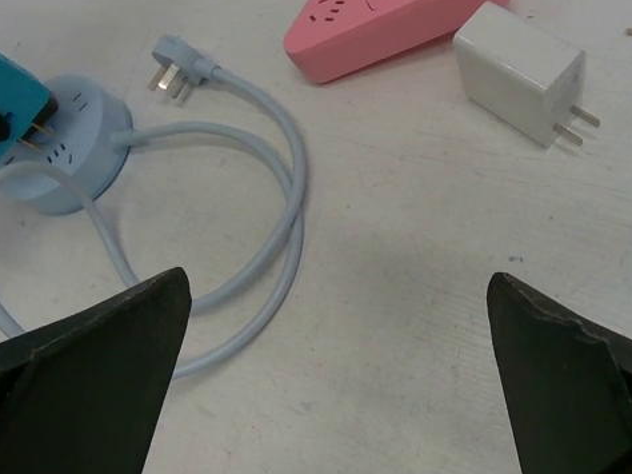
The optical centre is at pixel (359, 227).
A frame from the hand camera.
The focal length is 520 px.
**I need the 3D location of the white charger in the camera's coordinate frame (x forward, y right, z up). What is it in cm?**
[23.3, 7.3, 7.1]

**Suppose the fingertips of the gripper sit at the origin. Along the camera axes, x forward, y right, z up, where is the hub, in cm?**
[19.9, -18.1, 6.7]

